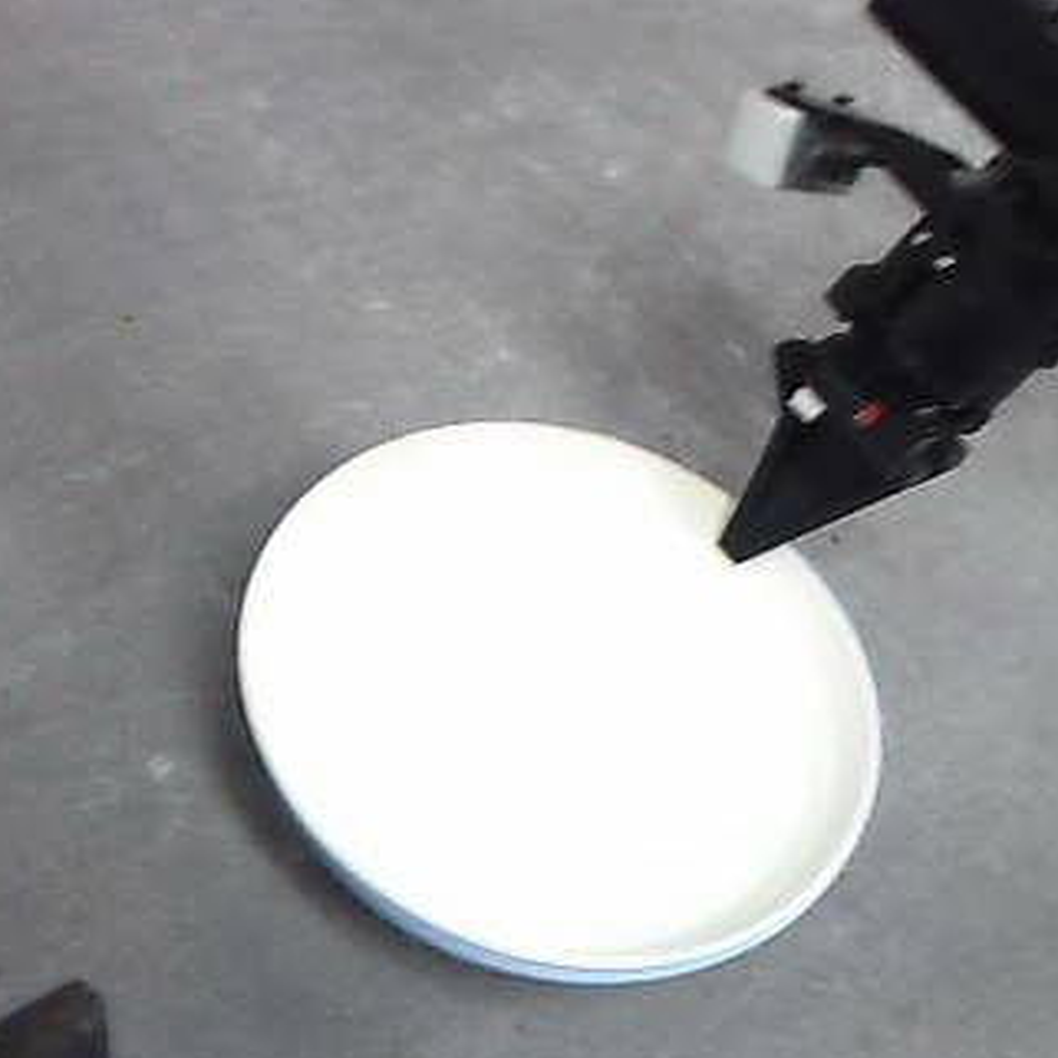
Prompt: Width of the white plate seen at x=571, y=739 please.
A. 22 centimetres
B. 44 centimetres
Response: A

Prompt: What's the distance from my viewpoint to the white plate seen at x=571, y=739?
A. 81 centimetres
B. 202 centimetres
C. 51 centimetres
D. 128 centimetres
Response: C

